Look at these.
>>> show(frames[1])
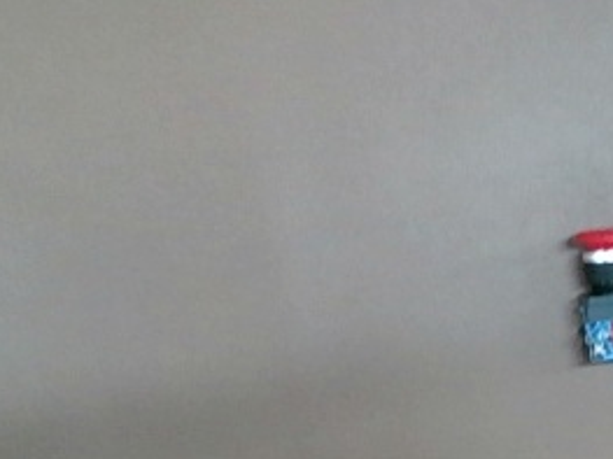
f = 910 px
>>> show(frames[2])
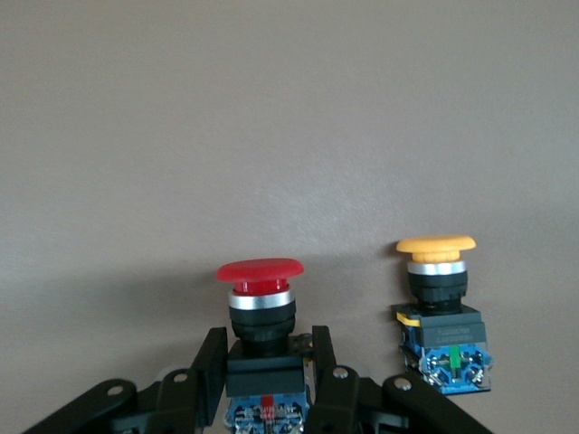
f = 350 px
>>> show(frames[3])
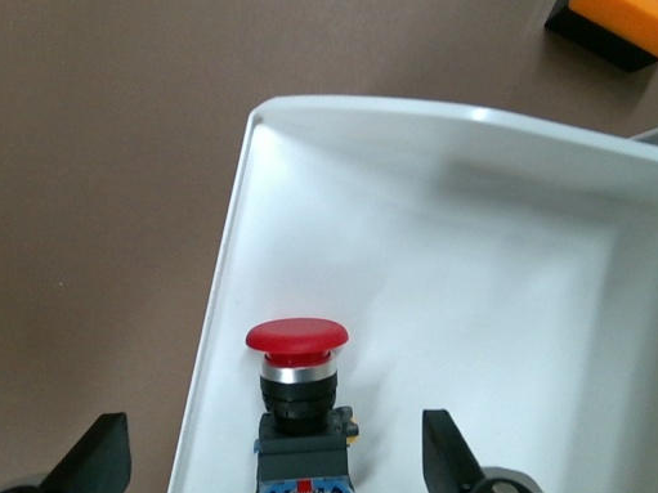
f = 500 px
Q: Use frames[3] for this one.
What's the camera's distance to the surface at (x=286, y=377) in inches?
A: From the lens, the surface at (x=286, y=377) is about 7.0 inches away.
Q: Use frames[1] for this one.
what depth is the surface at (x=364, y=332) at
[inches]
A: The surface at (x=364, y=332) lies at roughly 21.7 inches from the camera.
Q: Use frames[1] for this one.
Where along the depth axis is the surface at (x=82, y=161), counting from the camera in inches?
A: The camera is separated from the surface at (x=82, y=161) by 22.8 inches.
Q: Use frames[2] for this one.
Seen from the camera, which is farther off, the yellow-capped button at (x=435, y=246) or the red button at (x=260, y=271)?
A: Between the yellow-capped button at (x=435, y=246) and the red button at (x=260, y=271), the one lying at greater depth is the yellow-capped button.
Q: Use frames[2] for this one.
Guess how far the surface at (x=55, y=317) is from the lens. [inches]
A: The surface at (x=55, y=317) has a depth from the camera of 7.4 inches.
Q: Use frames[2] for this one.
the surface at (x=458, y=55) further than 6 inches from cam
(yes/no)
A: yes
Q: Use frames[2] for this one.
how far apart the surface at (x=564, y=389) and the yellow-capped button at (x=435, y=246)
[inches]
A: Taking depth into account, the surface at (x=564, y=389) and the yellow-capped button at (x=435, y=246) are 4.8 inches apart.
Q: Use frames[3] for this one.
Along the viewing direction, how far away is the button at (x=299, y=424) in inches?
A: The button at (x=299, y=424) is at a depth of 7.1 inches.
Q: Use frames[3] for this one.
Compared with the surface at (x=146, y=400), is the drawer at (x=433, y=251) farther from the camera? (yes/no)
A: no
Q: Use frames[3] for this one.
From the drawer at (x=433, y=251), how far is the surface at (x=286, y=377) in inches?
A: distance from the drawer at (x=433, y=251) to the surface at (x=286, y=377) is roughly 3.2 inches
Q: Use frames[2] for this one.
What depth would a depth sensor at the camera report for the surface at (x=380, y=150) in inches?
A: Along the camera's viewing axis, the surface at (x=380, y=150) is 8.0 inches out.
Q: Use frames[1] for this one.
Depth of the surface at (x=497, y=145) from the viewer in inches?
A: The surface at (x=497, y=145) sits 21.4 inches from the camera.
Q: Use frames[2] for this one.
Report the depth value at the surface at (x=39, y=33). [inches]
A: The surface at (x=39, y=33) sits 7.8 inches from the camera.
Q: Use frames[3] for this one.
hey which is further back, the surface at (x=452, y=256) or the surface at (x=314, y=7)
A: Of the pair the surface at (x=452, y=256) and the surface at (x=314, y=7), the one farther out is the surface at (x=314, y=7).
